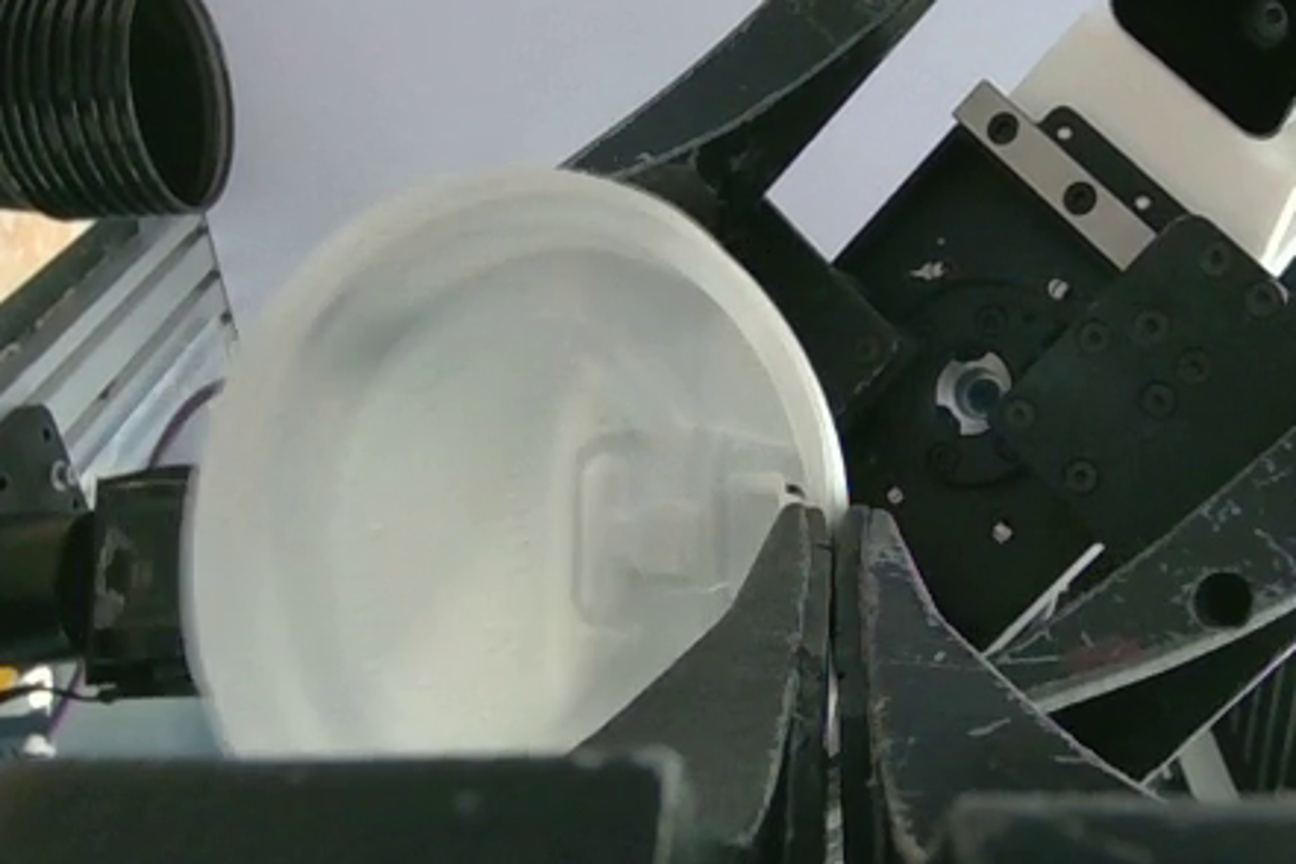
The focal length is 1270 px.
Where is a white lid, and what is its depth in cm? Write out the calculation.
Position in the image: (521, 412)
Opposite edges: (213, 711), (722, 253)
Apparent span = sqrt((722 - 213)^2 + (711 - 253)^2) = 685 px
Actual span ≈ 8.4 cm
Depth = focal length * actual span / apparent span = 1270 * 8.4 / 685 = 15.6 cm
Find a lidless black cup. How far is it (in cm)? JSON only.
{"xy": [27, 95], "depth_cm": 41.9}
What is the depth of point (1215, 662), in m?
0.19
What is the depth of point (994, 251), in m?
0.24
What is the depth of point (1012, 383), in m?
0.22
